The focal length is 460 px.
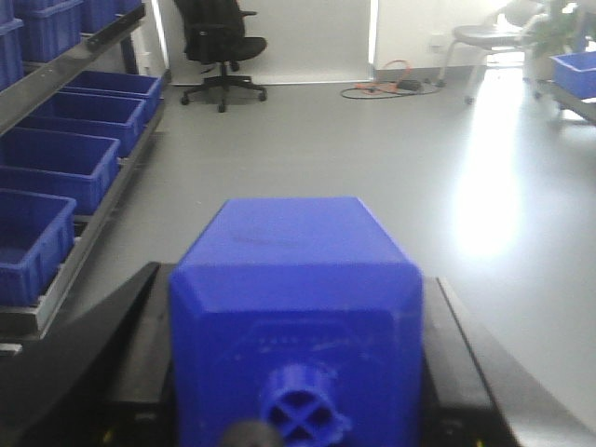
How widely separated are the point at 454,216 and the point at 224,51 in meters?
1.990

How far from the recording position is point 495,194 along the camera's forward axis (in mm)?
2127

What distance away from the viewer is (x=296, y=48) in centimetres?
362.0

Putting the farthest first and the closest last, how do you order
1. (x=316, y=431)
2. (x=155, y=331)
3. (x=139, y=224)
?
(x=139, y=224) > (x=155, y=331) > (x=316, y=431)

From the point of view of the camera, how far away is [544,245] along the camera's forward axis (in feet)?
5.847

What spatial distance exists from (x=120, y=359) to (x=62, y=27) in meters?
1.703

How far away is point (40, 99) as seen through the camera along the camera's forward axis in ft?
4.406

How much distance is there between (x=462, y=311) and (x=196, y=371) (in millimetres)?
59

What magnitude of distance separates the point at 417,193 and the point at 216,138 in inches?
51.12

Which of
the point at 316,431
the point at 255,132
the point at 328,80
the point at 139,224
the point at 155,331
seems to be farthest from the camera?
the point at 328,80

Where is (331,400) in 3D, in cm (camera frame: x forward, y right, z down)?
(7.5, 0.7, 3.2)

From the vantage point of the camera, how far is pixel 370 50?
3632 millimetres

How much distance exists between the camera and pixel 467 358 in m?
0.083

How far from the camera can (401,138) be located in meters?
2.730

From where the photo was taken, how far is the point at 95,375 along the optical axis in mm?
75

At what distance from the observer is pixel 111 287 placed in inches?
64.67

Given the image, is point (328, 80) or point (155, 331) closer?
point (155, 331)

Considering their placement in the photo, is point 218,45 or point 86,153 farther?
point 218,45

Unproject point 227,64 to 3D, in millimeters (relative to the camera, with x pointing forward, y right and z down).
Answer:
(3372, -438, -1001)

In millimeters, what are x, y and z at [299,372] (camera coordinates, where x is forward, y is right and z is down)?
(75, 2, 28)

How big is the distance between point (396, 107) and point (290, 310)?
3270 millimetres

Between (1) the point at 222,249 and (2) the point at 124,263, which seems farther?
(2) the point at 124,263

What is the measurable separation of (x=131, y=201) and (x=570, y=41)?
2.804 metres
